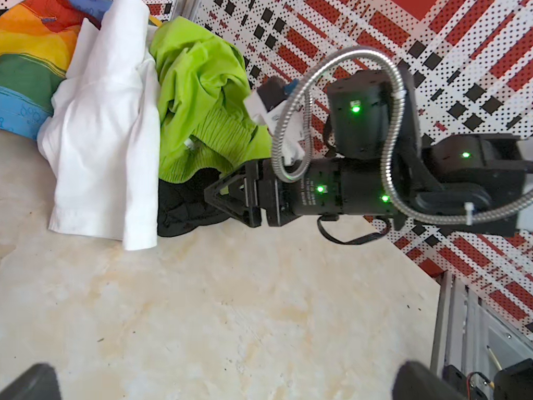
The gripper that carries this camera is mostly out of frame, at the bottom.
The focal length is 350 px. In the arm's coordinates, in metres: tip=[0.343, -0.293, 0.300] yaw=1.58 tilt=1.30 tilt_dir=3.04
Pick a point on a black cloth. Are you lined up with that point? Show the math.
Black cloth: pixel (182, 214)
Spot straight below the gripper: below the image
Error right in the image ≈ 0.040 m
Error up in the image ≈ 0.282 m
Image right, in the arm's axes = (cos(yaw), sin(yaw)) = (cos(1.58), sin(1.58)) = (-0.009, 1.000)
Image up, in the arm's axes = (-sin(yaw), cos(yaw)) = (-1.000, -0.009)
Move = error right × image right + error up × image up = 0.040 × (-0.009, 1.000) + 0.282 × (-1.000, -0.009) = (-0.282, 0.037) m
Target = tip + move = (0.343, -0.293) + (-0.282, 0.037) = (0.061, -0.256) m
Distance to move = √((-0.282)² + 0.037²) = 0.284 m
Lined up (within 0.02 m)? 0.284 ≥ 0.02, so no
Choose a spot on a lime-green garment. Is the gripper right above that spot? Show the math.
Lime-green garment: pixel (210, 135)
Spot straight below the gripper: below the image
Error right in the image ≈ 0.042 m
Error up in the image ≈ 0.314 m
Image right, in the arm's axes = (cos(yaw), sin(yaw)) = (cos(1.58), sin(1.58)) = (-0.009, 1.000)
Image up, in the arm's axes = (-sin(yaw), cos(yaw)) = (-1.000, -0.009)
Move = error right × image right + error up × image up = 0.042 × (-0.009, 1.000) + 0.314 × (-1.000, -0.009) = (-0.314, 0.039) m
Target = tip + move = (0.343, -0.293) + (-0.314, 0.039) = (0.029, -0.254) m
Distance to move = √((-0.314)² + 0.039²) = 0.316 m
Lined up (within 0.02 m)? 0.316 ≥ 0.02, so no
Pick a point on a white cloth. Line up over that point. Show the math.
White cloth: pixel (99, 137)
Spot straight below the gripper: below the image
Error right in the image ≈ -0.079 m
Error up in the image ≈ 0.285 m
Image right, in the arm's axes = (cos(yaw), sin(yaw)) = (cos(1.58), sin(1.58)) = (-0.009, 1.000)
Image up, in the arm's axes = (-sin(yaw), cos(yaw)) = (-1.000, -0.009)
Move = error right × image right + error up × image up = -0.079 × (-0.009, 1.000) + 0.285 × (-1.000, -0.009) = (-0.284, -0.082) m
Target = tip + move = (0.343, -0.293) + (-0.284, -0.082) = (0.059, -0.375) m
Distance to move = √((-0.284)² + (-0.082)²) = 0.296 m
Lined up before the move (within 0.02 m)? 0.296 ≥ 0.02, so no
